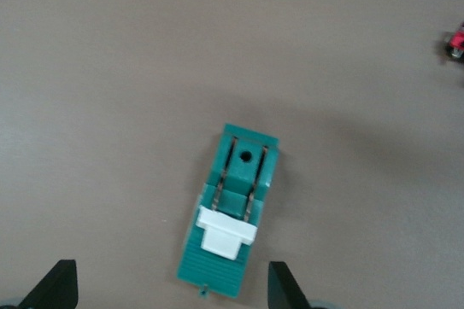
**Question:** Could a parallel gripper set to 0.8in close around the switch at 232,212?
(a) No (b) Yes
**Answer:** a

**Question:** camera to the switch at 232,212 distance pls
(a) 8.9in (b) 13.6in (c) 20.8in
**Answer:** a

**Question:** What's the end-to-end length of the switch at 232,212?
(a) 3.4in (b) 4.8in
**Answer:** b

